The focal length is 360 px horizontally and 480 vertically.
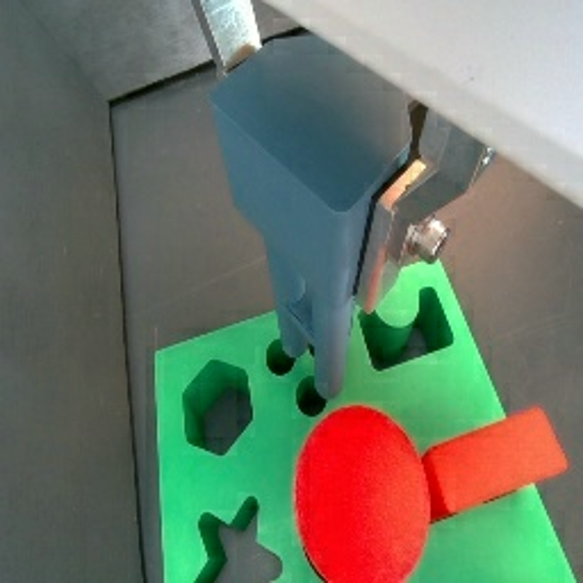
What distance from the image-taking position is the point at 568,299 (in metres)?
0.31

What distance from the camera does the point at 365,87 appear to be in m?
0.13

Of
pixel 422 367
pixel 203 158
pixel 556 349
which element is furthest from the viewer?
pixel 203 158

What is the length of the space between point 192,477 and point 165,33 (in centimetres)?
41.9

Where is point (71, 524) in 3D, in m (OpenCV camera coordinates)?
(-0.143, 0.117, 0.238)

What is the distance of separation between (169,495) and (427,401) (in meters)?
0.18

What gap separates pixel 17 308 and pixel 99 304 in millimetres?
63

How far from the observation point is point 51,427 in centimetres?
25.4

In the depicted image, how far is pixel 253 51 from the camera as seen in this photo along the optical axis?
0.14 m

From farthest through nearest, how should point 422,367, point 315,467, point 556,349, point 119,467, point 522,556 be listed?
point 556,349
point 119,467
point 422,367
point 522,556
point 315,467

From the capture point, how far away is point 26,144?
34.2cm

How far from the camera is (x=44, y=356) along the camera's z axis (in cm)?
27.1

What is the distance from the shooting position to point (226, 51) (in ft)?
0.42

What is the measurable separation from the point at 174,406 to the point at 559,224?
373mm

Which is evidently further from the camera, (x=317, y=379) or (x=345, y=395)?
(x=345, y=395)

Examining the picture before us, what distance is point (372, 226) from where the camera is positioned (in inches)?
4.95

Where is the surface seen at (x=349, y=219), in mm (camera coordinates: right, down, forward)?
(22, -19, 120)

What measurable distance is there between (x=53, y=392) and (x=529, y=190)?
45.4 cm

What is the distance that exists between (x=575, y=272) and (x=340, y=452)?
31.2cm

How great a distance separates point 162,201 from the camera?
397 mm

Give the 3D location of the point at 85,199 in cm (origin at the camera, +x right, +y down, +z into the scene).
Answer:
(-20.5, -7.3, 36.4)

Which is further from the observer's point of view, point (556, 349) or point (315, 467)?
point (556, 349)
